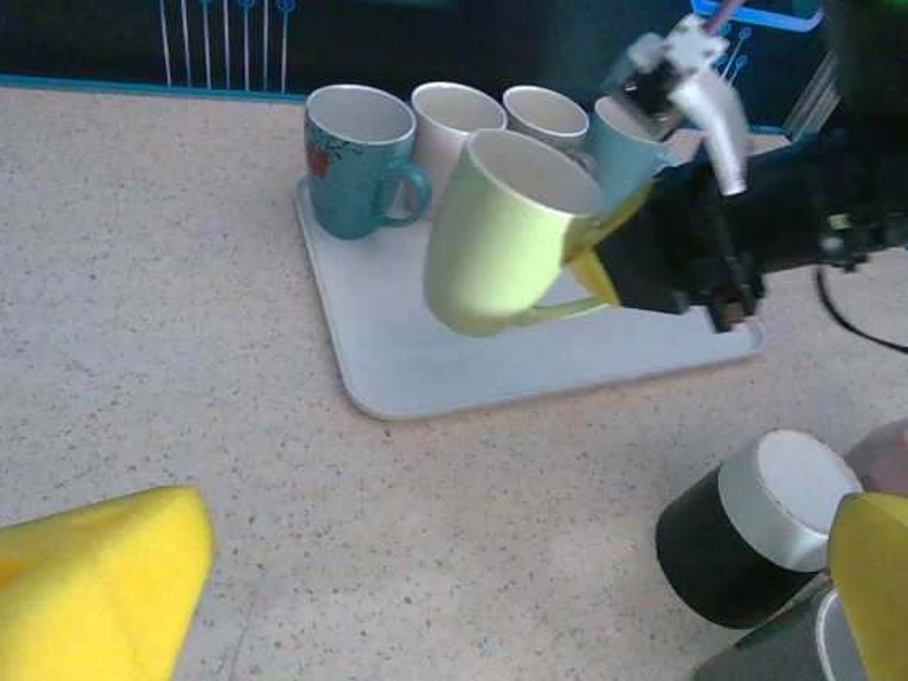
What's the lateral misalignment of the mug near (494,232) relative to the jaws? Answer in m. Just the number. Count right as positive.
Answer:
-0.013
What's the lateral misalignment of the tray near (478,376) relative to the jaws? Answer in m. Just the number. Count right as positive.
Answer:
-0.030
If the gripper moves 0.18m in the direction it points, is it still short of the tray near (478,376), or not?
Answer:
yes
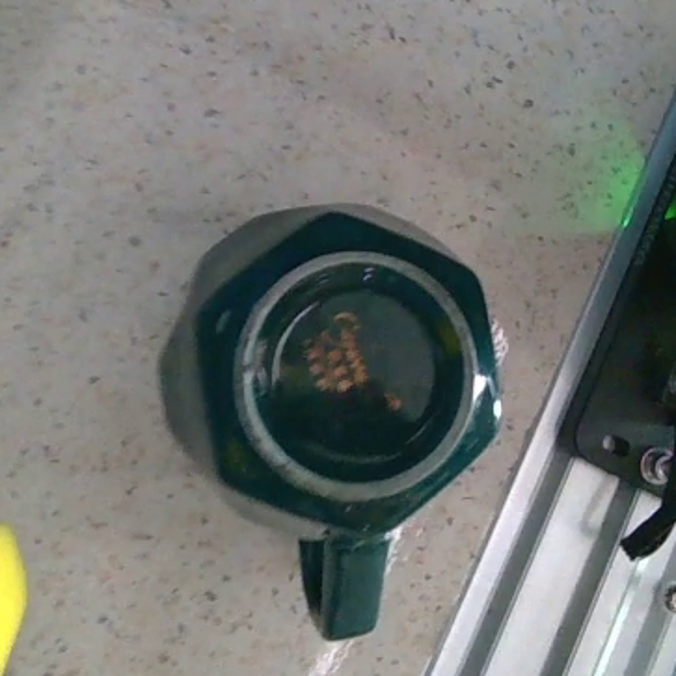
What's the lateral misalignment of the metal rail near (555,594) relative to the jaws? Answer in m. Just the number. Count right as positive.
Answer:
0.064
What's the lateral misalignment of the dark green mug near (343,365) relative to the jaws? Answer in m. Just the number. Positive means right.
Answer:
-0.007
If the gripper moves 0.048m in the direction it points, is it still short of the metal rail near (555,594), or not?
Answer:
yes
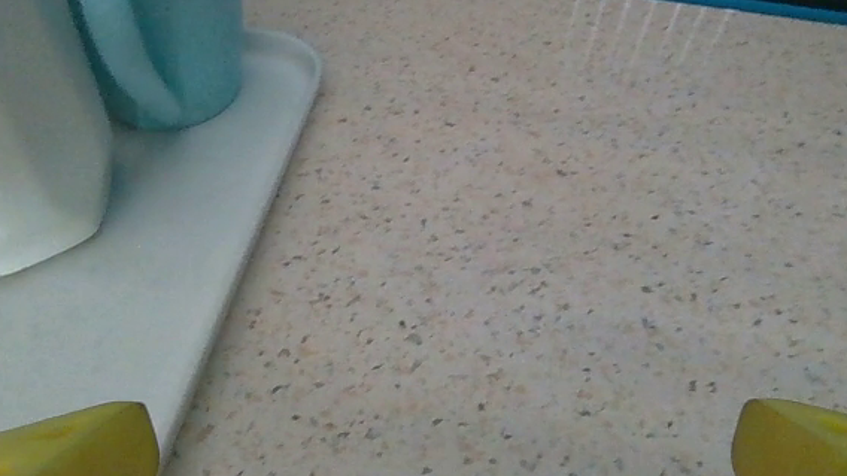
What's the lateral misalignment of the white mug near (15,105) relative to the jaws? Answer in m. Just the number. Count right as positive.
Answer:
-0.116
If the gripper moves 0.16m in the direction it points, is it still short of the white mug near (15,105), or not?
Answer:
no
